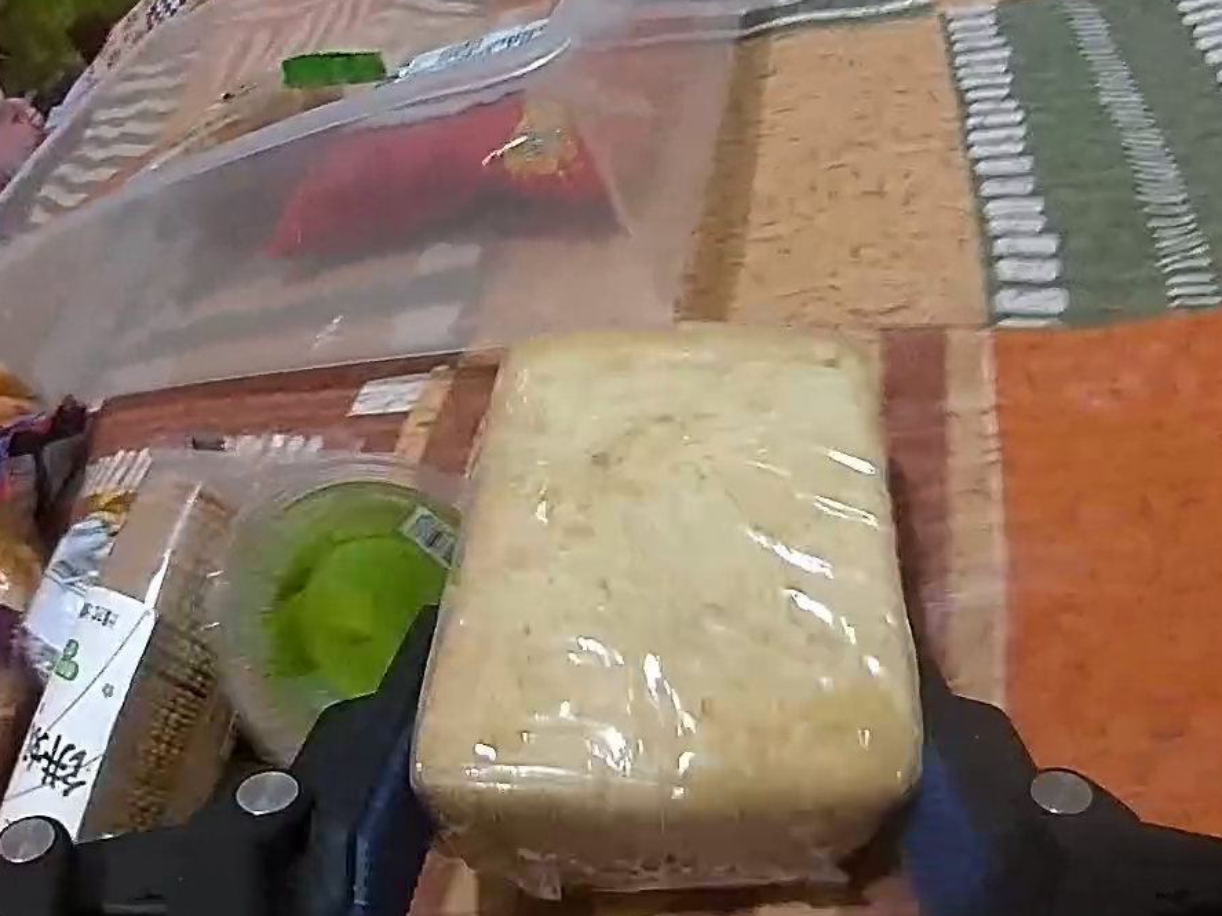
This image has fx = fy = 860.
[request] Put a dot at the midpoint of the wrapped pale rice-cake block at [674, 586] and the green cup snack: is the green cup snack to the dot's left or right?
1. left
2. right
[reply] 1. left
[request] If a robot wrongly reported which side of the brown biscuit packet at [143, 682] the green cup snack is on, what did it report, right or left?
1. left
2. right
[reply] 1. left
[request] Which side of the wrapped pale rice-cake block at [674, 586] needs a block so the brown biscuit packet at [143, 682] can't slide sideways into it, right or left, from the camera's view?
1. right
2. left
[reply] 2. left
